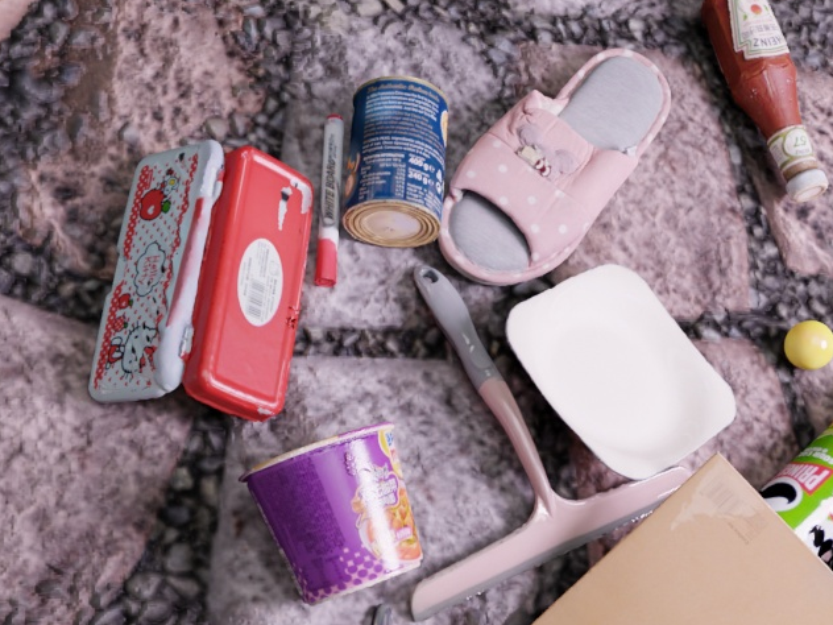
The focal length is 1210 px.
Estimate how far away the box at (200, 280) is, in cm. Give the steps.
Opposite edges: (251, 147), (207, 405)
True size: about 18.9 cm
Apparent size = sqrt((251 - 207)^2 + (405 - 147)^2) = 262 px
Depth = focal length * true size / apparent size = 1210 * 18.9 / 262 = 87.3 cm
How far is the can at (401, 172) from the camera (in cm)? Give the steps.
Opposite edges: (403, 77), (390, 247)
True size: about 13.0 cm
Apparent size = sqrt((403 - 390)^2 + (247 - 77)^2) = 170 px
Depth = focal length * true size / apparent size = 1210 * 13.0 / 170 = 92.5 cm
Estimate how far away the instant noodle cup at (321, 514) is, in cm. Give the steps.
Opposite edges: (242, 481), (392, 431)
True size: about 10.5 cm
Apparent size = sqrt((392 - 242)^2 + (481 - 431)^2) = 158 px
Depth = focal length * true size / apparent size = 1210 * 10.5 / 158 = 80.4 cm
